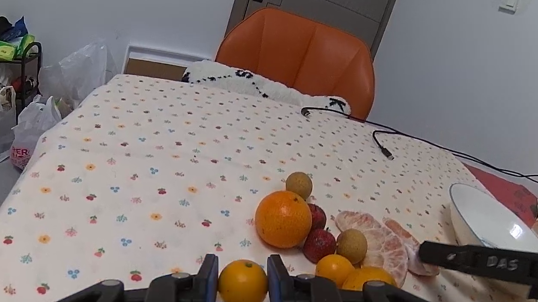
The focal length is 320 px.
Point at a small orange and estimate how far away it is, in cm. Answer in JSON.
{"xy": [282, 214], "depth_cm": 21.7}
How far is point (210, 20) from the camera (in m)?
1.481
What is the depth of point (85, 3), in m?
1.296
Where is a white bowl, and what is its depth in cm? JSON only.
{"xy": [482, 220], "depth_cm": 35.5}
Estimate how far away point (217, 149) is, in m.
0.331
